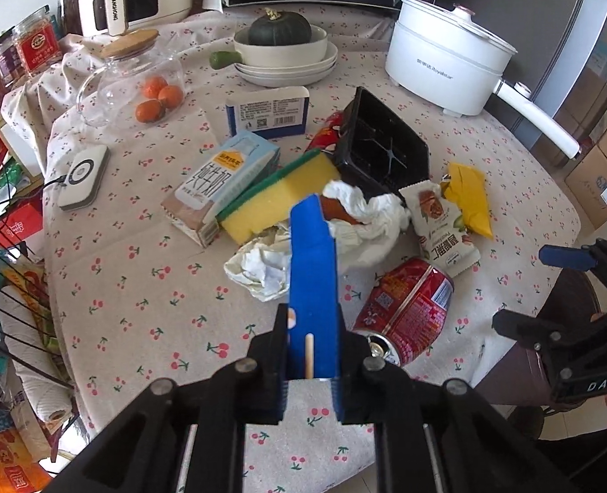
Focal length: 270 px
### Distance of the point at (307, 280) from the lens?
about 4.1 in

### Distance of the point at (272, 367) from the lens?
about 3.0 in

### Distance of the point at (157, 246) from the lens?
about 9.1 in

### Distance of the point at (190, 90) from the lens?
about 14.1 in

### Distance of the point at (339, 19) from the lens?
about 16.3 in

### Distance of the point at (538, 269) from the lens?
about 9.7 in

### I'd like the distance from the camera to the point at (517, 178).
about 13.2 in

